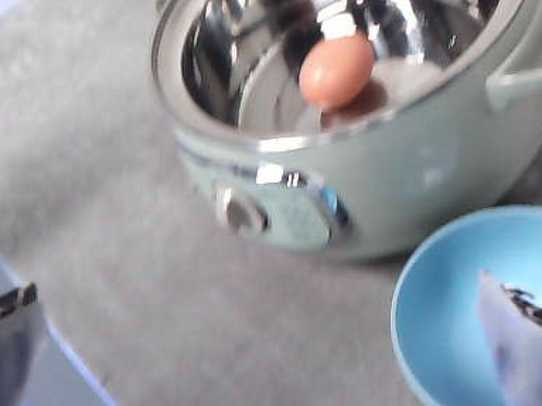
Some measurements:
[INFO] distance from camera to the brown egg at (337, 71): 16.4 inches
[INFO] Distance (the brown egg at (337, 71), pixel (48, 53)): 17.5 inches
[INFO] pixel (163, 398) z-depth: 16.8 inches
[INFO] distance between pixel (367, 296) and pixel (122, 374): 7.1 inches
